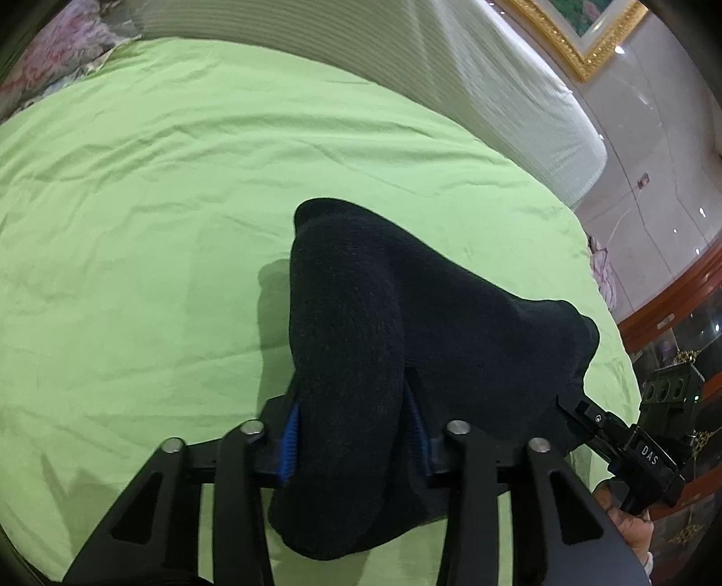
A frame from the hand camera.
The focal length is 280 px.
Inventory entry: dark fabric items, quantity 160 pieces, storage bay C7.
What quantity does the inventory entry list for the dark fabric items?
160 pieces
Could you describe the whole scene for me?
A gripper with black jaws is gripping a dark cloth above a bed with a wrinkled light green sheet. Behind the bed's white ribbed edge there is a shiny tiled wall with part of a gold picture frame. On the right, a hand is visible near a black device marked DAS, with reddish-brown wooden furniture behind it.
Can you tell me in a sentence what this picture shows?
A black two-jawed gripper is holding a piece of dark fabric over a bed covered with a light green sheet.
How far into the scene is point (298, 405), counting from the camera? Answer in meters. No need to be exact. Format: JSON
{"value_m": 0.09}
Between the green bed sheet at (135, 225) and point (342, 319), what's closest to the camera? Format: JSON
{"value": "point (342, 319)"}
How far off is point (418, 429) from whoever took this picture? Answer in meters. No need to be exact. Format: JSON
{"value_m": 0.08}
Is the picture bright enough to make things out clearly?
Yes, the scene is well lit, though the dark fabric shows little detail.
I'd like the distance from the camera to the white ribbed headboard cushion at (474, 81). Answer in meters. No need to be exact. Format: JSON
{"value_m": 0.39}
